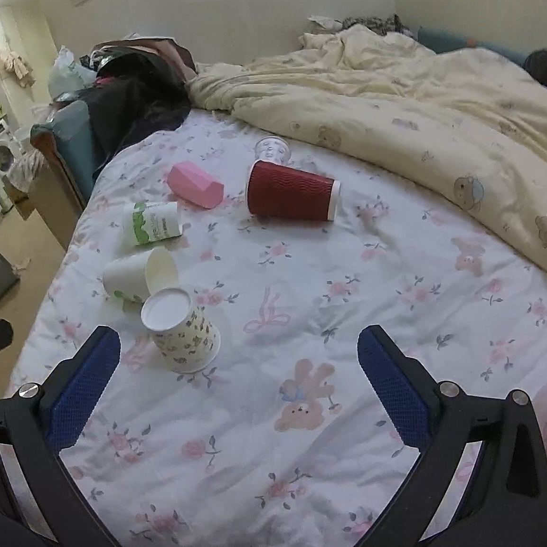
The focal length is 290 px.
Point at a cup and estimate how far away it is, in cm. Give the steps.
Pixel: (188, 342)
Opposite edges: (155, 344), (205, 315)
Size in pixels = √((205 − 155)² + (344 − 315)²) = 58 px
Physical size ≈ 5.7 cm
Depth = focal length × physical size / size in pixels = 290 × 5.7 / 58 = 28.5 cm
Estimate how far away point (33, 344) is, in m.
0.322
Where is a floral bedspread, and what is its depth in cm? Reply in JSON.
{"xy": [278, 445], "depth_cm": 20.7}
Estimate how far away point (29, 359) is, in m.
0.299
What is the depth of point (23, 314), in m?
1.094
